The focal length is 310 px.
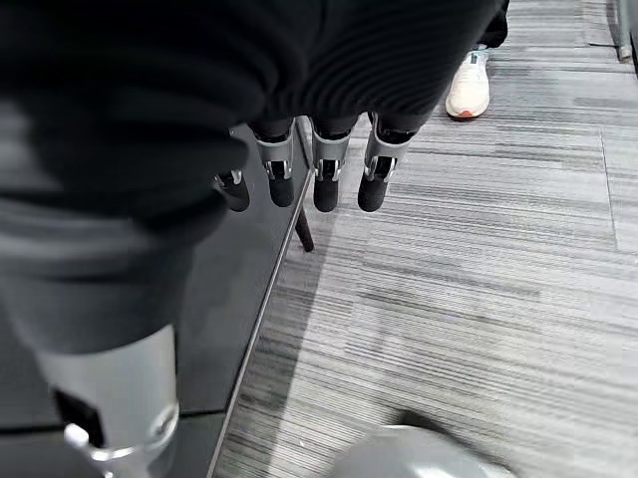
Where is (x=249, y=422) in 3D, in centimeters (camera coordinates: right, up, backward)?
(-10.2, -31.8, -59.8)

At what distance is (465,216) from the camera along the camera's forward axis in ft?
2.23

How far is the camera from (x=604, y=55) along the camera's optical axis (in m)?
0.80

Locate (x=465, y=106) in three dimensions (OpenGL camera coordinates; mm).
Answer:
(393, 363, -770)

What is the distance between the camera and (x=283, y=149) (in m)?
0.15

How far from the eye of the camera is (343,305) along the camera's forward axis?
65.7cm

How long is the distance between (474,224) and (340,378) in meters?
0.42

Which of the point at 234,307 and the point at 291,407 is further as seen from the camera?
the point at 291,407

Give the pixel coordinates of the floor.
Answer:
(478, 259)

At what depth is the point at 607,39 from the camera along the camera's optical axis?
82.1 centimetres

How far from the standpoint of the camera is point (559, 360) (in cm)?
51.9

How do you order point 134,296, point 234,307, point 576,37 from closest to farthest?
point 134,296 < point 234,307 < point 576,37

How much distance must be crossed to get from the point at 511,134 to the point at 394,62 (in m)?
0.86

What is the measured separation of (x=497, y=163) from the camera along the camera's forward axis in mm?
723

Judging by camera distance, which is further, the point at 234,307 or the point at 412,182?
the point at 412,182

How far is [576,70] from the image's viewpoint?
79.5 centimetres

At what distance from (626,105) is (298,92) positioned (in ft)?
3.38

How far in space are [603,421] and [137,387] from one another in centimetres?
67.0
